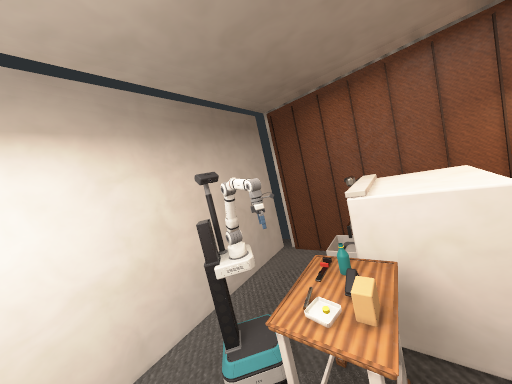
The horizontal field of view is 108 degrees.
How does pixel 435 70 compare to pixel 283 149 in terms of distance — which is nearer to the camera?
pixel 435 70

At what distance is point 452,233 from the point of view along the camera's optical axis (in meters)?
1.141

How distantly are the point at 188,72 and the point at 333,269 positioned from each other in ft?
6.961

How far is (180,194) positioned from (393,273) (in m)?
2.101

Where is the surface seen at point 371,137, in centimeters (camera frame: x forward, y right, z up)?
(254.5, 158.1, 74.6)

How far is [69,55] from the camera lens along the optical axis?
4.342 feet

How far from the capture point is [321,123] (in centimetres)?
286.1

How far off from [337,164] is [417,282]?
1.900 metres

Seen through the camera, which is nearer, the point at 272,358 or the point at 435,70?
the point at 272,358

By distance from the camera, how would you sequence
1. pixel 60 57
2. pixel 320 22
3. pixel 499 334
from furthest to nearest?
pixel 320 22, pixel 60 57, pixel 499 334

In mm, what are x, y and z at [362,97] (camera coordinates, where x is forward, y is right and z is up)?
(2514, 1440, 1278)

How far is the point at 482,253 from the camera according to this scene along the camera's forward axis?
3.550 ft

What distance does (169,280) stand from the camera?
2.010 metres

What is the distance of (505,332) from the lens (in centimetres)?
109.1

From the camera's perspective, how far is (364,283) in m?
0.809

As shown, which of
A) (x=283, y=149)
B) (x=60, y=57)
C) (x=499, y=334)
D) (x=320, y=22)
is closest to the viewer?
(x=499, y=334)

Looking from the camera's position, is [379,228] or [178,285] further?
[178,285]

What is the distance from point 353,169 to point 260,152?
1681 millimetres

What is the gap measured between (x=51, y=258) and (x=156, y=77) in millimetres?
1733

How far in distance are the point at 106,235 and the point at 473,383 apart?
2.831 m

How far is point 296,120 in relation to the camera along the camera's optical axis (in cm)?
311.2

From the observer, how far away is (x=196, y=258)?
2291mm

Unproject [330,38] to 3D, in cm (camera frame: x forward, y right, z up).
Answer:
(179.3, 71.9, 148.0)
